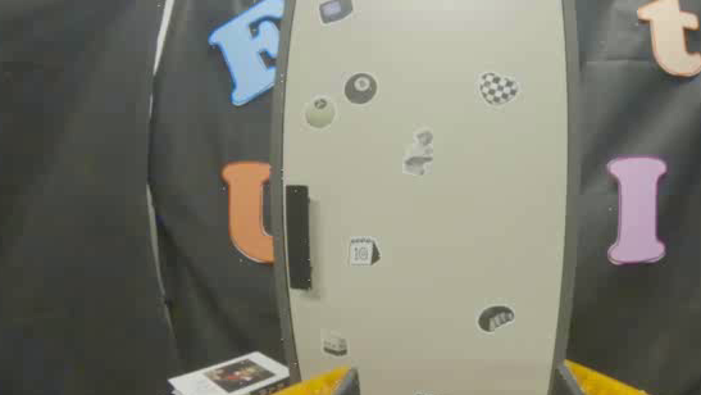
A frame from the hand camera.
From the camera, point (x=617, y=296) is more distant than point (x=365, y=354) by 0.406 metres.
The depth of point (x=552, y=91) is 0.383 metres.
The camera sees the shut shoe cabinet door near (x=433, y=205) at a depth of 0.426 metres.
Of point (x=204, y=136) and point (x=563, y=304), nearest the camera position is point (x=563, y=304).
